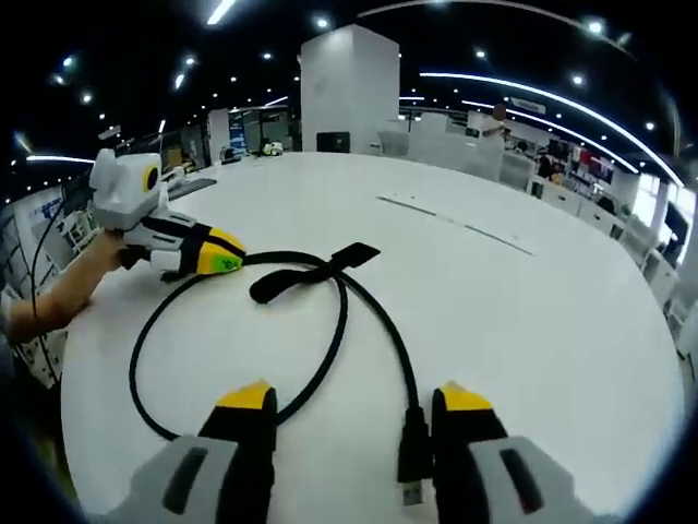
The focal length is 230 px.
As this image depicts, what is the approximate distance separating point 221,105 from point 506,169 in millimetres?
6924

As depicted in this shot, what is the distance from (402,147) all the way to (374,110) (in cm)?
92.8

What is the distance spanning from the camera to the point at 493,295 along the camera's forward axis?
191mm

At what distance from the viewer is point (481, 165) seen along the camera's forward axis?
77.9 centimetres

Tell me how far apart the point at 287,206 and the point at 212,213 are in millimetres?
171

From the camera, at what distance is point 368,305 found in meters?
0.184

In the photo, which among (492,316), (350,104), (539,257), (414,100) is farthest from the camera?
(414,100)

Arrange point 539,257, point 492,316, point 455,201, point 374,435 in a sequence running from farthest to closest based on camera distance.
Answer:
point 455,201, point 539,257, point 492,316, point 374,435

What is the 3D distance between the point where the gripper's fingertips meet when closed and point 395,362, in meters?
0.021

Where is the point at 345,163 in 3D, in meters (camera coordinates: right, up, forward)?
(-0.026, 0.449, 0.819)

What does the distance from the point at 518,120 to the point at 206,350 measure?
24.380ft

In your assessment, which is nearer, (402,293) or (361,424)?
(361,424)

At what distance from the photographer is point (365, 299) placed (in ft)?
0.619

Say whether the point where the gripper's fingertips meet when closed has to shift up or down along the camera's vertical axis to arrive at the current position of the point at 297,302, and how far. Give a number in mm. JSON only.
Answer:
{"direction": "up", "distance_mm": 34}

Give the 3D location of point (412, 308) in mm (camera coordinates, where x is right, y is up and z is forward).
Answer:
(49, -25, 181)

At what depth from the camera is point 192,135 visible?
14.158ft

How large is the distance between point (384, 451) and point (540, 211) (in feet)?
2.278

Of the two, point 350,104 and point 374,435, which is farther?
point 350,104

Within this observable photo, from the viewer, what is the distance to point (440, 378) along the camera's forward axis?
0.420ft

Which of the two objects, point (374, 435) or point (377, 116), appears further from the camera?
point (377, 116)

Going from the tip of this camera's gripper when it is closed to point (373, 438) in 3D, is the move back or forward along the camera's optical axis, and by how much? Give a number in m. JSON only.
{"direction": "back", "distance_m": 0.028}

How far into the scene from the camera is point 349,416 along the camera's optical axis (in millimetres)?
111

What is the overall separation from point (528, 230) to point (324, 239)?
37.0 centimetres

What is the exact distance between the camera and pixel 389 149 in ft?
7.538

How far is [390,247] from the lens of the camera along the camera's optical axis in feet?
0.858

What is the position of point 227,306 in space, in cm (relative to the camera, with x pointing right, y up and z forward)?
(-11.1, -2.5, 18.2)

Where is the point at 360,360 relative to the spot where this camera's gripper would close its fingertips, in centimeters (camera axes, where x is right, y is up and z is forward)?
(-0.6, 0.2, 1.4)
